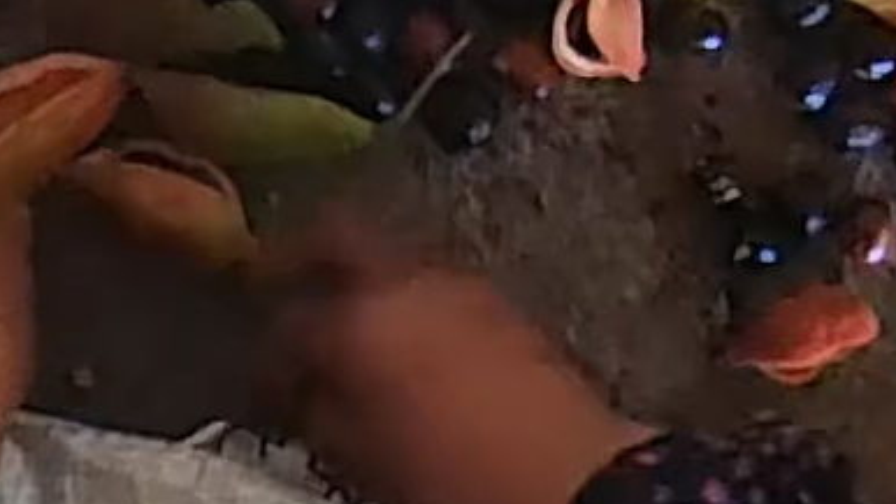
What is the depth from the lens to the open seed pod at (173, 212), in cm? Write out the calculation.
Opposite edges: (68, 169), (257, 247)
Real size across the line of sight ≈ 6.8 cm
Apparent size = sqrt((257 - 68)^2 + (247 - 169)^2) = 204 px
Focal length ≈ 1490 px
Distance from the camera = focal length * real size / apparent size = 1490 * 6.8 / 204 = 49.7 cm
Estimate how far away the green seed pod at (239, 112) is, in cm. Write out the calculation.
Opposite edges: (131, 81), (377, 128)
Real size across the line of sight ≈ 8.3 cm
Apparent size = sqrt((377 - 131)^2 + (128 - 81)^2) = 250 px
Distance from the camera = focal length * real size / apparent size = 1490 * 8.3 / 250 = 49.5 cm
